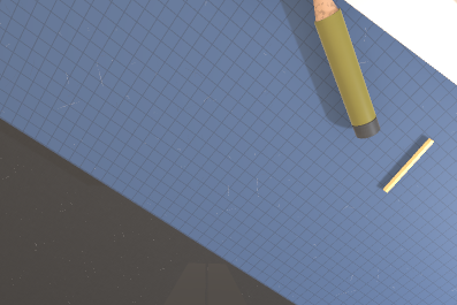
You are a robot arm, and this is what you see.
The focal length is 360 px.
Prompt: Say whether the marker is left of the gripper.
1. No
2. Yes
Response: 1.

Prompt: From the wrist camera view, how far is the driver bit from the fingertips?
1. 11.0 inches
2. 23.2 inches
Response: 1.

Prompt: Where is the marker vertically relative to where my hand is pointing, in the wrist camera image?
1. up 2.3 inches
2. down 2.3 inches
Response: 1.

Prompt: In tool terms, how much left/right and up/down until the tool tip points at the spot at (162, 12)?
1. right 1.4 inches, then up 3.7 inches
2. right 1.4 inches, then down 3.7 inches
3. left 1.4 inches, then up 3.7 inches
4. left 1.4 inches, then down 3.7 inches
Response: 3.

Prompt: I need the approach-axis distance from the fingertips to the marker.
1. 7.6 inches
2. 16.6 inches
Response: 1.

Prompt: How much reach is still needed along the approach axis to get level with the spot at (371, 238)?
1. 13.2 inches
2. 9.2 inches
3. 19.0 inches
Response: 2.

Prompt: Is the spot at (371, 238) further left than the gripper is?
1. Yes
2. No
Response: 2.

